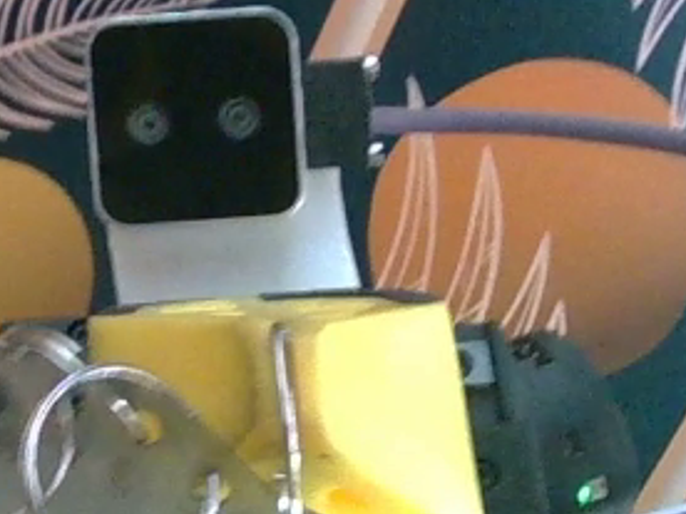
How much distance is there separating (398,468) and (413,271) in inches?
23.02

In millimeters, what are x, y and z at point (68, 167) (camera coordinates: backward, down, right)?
(-654, -61, -187)

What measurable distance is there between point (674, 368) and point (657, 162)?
149mm

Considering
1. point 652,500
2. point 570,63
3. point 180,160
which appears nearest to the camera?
point 180,160

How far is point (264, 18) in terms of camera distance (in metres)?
0.196

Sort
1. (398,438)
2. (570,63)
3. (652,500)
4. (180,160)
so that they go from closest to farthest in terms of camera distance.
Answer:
(398,438) → (180,160) → (570,63) → (652,500)

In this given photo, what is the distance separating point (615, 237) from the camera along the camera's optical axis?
2.323ft

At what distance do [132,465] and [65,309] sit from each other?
59.2 cm

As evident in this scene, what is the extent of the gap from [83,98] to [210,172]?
18.87 inches

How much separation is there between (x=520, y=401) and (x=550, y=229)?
1.686ft

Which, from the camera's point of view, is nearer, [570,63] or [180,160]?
[180,160]

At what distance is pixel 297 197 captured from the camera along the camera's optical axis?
200 millimetres

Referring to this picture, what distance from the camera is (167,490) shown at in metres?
0.111

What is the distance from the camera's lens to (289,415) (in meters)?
0.107

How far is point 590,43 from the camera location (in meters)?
0.672

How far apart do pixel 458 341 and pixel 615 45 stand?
0.515 meters

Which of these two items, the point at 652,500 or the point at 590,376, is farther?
the point at 652,500

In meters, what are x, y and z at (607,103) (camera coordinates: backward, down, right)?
(-0.683, -0.102, 0.172)

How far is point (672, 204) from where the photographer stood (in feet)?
2.316

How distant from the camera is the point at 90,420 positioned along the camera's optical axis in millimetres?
114

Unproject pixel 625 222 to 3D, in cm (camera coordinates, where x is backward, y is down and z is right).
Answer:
(-70.6, -2.4, 18.8)

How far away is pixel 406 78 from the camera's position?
66.4 cm

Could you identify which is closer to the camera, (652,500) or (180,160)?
(180,160)
